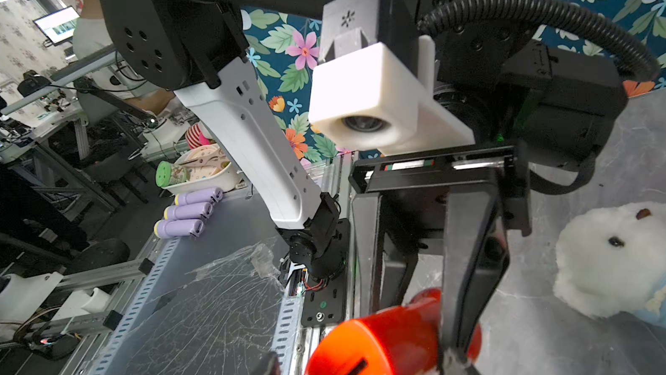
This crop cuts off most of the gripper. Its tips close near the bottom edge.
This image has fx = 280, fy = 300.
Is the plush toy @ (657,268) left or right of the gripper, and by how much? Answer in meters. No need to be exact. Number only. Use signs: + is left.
-0.29
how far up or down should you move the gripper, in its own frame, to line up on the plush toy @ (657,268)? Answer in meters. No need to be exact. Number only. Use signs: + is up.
-0.08
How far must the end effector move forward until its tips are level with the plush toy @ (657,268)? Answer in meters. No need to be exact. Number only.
0.16
